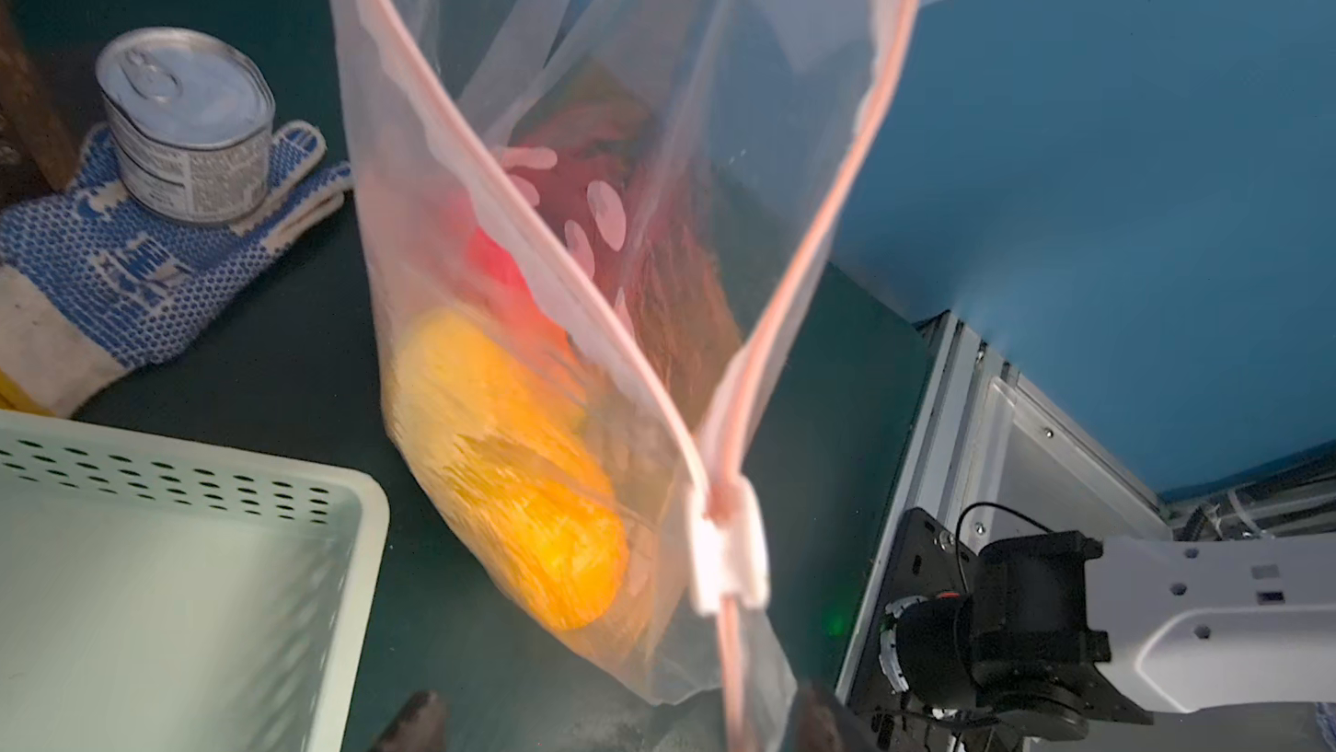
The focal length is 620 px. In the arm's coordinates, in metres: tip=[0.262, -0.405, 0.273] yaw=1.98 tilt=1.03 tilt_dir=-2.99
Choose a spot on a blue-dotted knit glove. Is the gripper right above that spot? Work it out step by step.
Blue-dotted knit glove: at (130, 282)
Going straight down, the gripper lands at: (422, 710)
Error right in the picture ~ -0.173 m
Error up in the picture ~ 0.181 m
Picture right, in the arm's axes = (cos(yaw), sin(yaw)) = (cos(1.98), sin(1.98)) = (-0.398, 0.917)
Picture up, in the arm's axes = (-sin(yaw), cos(yaw)) = (-0.917, -0.398)
Move = error right * picture right + error up * picture up = -0.173 * (-0.398, 0.917) + 0.181 * (-0.917, -0.398) = (-0.097, -0.231) m
New position = tip + move = (0.262, -0.405) + (-0.097, -0.231) = (0.165, -0.636) m
Length of the move = sqrt((-0.097)**2 + (-0.231)**2) = 0.251 m
Lined up (within 0.02 m)? 0.251 >= 0.02, so no
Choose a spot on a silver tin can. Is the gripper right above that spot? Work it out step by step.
Silver tin can: at (189, 121)
Going straight down, the gripper lands at: (422, 710)
Error right in the picture ~ -0.153 m
Error up in the picture ~ 0.235 m
Picture right, in the arm's axes = (cos(yaw), sin(yaw)) = (cos(1.98), sin(1.98)) = (-0.398, 0.917)
Picture up, in the arm's axes = (-sin(yaw), cos(yaw)) = (-0.917, -0.398)
Move = error right * picture right + error up * picture up = -0.153 * (-0.398, 0.917) + 0.235 * (-0.917, -0.398) = (-0.155, -0.234) m
New position = tip + move = (0.262, -0.405) + (-0.155, -0.234) = (0.107, -0.639) m
Length of the move = sqrt((-0.155)**2 + (-0.234)**2) = 0.281 m
Lined up (within 0.02 m)? 0.281 >= 0.02, so no
